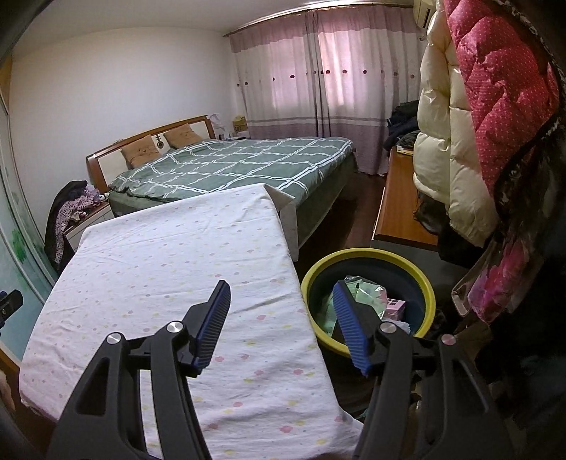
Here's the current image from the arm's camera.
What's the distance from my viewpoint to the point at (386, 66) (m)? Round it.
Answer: around 1.9 m
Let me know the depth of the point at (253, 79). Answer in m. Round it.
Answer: around 2.9 m
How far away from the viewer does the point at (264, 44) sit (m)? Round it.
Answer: around 2.5 m
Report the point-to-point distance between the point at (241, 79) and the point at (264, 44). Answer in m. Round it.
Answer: around 0.7 m
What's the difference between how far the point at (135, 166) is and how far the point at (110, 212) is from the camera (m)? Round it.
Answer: around 0.3 m
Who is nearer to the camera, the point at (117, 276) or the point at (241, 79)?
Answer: the point at (117, 276)
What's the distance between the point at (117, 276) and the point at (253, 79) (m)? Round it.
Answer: around 3.6 m
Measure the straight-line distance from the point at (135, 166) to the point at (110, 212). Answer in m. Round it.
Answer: around 0.6 m
